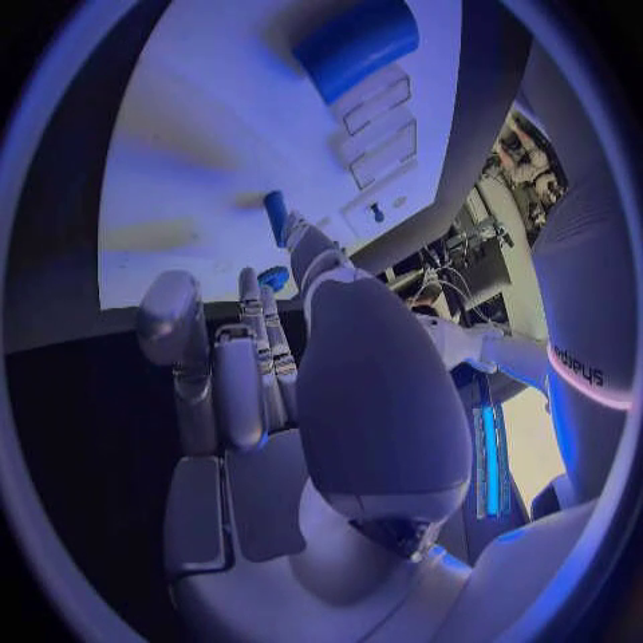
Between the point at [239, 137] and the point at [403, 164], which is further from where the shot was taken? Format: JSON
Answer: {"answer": "point at [403, 164]"}
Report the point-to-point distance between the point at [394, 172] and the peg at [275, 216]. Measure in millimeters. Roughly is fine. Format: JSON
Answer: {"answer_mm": 151}
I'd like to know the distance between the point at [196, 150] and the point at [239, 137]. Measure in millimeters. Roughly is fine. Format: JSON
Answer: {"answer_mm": 28}
